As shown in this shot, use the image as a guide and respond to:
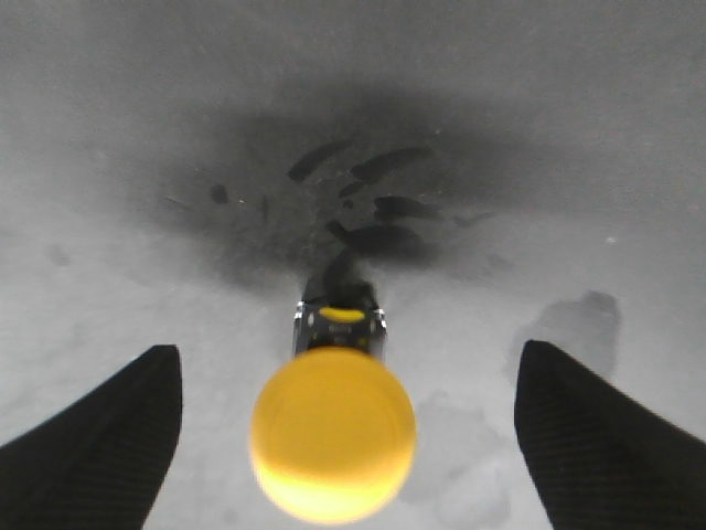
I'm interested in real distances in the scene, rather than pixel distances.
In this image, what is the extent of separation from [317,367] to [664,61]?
0.523 feet

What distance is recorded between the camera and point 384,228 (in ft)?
0.624

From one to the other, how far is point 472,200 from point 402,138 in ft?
0.107

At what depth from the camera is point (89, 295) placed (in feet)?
0.622

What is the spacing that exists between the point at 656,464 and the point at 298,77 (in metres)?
0.152

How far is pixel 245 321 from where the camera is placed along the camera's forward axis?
19.2 cm

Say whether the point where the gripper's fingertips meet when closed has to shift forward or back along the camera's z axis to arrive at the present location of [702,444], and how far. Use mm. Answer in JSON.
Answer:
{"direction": "back", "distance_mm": 38}

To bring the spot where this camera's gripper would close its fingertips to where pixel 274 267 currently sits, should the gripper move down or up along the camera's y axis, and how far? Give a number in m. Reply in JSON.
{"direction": "up", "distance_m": 0.023}

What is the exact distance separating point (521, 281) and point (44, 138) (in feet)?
0.557

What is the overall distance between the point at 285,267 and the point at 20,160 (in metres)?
0.095

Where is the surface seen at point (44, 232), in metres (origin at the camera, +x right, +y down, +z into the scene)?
(-0.104, -0.005, 0.187)

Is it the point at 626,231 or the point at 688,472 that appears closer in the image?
the point at 688,472

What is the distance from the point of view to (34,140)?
185mm

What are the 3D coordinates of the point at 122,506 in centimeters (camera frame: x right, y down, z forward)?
(-3.8, 4.3, 9.2)

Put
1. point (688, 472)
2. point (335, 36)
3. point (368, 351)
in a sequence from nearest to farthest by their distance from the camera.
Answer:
point (688, 472) < point (368, 351) < point (335, 36)

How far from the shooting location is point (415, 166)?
0.618 ft

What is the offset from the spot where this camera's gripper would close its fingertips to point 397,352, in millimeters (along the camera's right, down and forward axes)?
(16, 7, 74)

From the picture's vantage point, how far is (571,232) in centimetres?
19.2

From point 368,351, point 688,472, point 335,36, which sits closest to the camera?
point 688,472

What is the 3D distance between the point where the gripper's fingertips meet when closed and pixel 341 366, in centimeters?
0.5

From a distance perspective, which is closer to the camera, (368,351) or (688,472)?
(688,472)

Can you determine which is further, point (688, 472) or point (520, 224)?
point (520, 224)

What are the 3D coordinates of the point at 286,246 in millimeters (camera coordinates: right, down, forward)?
(-23, 0, 190)

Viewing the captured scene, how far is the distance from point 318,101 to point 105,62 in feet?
0.234

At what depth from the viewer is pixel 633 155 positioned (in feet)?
0.622

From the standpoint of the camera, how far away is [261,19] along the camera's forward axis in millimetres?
183

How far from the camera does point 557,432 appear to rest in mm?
103
